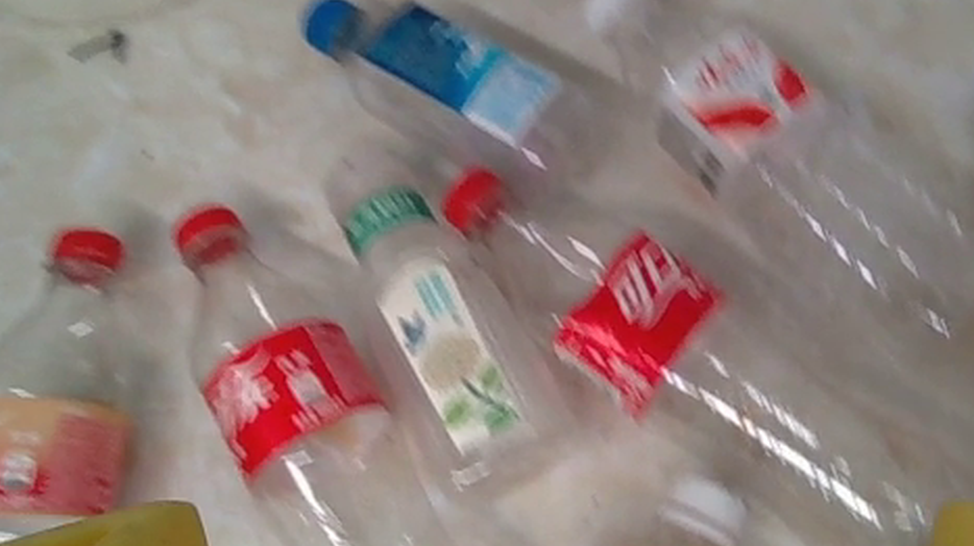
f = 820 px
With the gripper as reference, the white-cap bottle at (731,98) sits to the right.
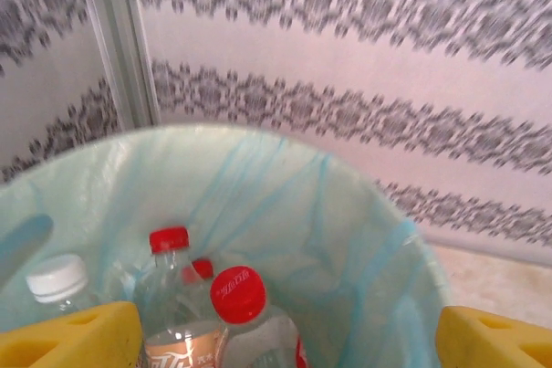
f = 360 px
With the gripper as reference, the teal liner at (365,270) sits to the right.
